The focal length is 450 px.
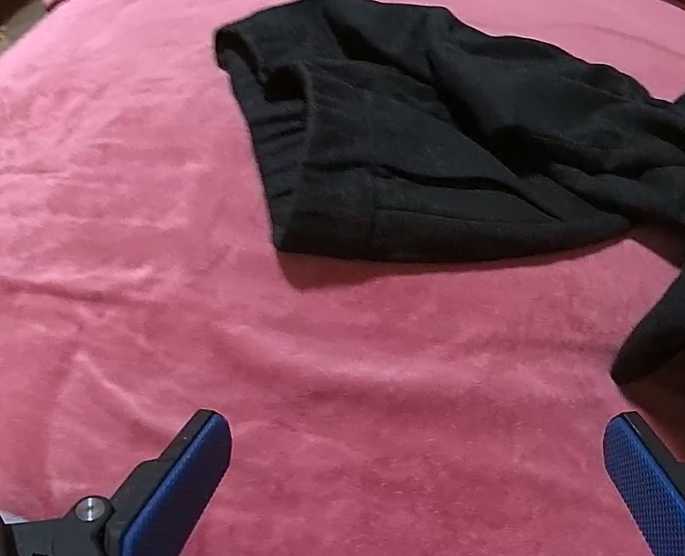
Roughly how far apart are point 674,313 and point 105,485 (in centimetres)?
31.9

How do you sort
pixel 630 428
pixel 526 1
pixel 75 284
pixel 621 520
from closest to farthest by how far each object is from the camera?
pixel 630 428, pixel 621 520, pixel 75 284, pixel 526 1

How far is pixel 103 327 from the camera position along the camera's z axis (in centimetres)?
25.8

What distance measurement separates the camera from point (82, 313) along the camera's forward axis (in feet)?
0.864

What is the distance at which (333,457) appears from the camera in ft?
0.708

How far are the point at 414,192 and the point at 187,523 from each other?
0.217 meters

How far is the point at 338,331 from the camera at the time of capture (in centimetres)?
24.8

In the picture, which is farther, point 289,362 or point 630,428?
point 289,362

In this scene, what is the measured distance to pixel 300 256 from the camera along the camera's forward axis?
271mm

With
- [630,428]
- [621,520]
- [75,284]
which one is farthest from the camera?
[75,284]

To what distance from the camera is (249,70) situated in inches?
13.47

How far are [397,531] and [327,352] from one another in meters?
0.102

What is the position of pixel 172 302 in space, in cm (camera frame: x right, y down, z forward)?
(-10.5, 1.4, 26.3)

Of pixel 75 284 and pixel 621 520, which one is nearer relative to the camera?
pixel 621 520

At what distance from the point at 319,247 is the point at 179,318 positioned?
9.5 centimetres

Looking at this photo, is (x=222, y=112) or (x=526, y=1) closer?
(x=222, y=112)

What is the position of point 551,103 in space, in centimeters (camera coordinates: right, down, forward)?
(15.5, -13.6, 29.6)

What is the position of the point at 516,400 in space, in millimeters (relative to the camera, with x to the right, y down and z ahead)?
(93, 67, 224)

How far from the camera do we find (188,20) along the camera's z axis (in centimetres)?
43.6

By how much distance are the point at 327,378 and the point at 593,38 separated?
0.522 m

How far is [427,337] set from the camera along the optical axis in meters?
0.244

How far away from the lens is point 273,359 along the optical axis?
0.242 meters

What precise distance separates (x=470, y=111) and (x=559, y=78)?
0.099 meters
